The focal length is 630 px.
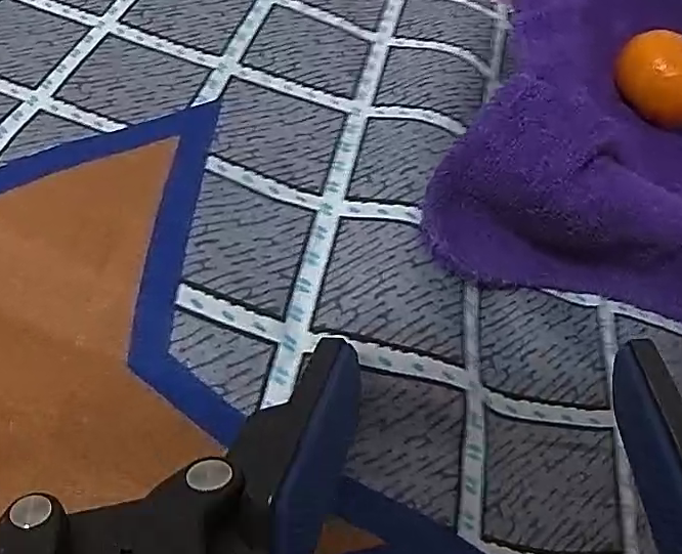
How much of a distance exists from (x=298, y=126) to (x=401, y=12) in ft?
0.248

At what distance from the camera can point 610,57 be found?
230mm

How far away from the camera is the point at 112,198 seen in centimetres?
13.9

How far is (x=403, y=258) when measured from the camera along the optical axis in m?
0.150

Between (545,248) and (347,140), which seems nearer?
(545,248)

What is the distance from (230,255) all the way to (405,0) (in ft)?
0.438

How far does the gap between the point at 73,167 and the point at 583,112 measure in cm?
12.5

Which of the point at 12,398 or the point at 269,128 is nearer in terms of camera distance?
the point at 12,398

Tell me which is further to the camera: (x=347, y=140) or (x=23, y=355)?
(x=347, y=140)

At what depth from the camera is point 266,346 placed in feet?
0.433

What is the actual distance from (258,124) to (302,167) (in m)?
0.018

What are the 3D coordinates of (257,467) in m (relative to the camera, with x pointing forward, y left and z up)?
(0.085, 0.012, -0.026)

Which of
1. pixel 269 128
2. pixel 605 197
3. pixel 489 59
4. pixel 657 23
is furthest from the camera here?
pixel 657 23

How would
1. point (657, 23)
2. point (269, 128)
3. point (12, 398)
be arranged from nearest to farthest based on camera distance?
point (12, 398), point (269, 128), point (657, 23)

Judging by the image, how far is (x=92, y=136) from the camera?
148mm

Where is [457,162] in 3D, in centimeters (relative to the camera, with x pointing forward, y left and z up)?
(14.0, -2.6, 2.6)

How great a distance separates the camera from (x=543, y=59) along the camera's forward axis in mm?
167

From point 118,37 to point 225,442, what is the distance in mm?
121

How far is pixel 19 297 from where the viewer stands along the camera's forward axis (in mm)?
120

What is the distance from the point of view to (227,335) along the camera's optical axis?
0.429ft

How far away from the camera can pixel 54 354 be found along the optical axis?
11.7 centimetres

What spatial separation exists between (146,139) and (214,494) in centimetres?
10.1

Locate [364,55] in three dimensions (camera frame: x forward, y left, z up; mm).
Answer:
(195, -6, 71)
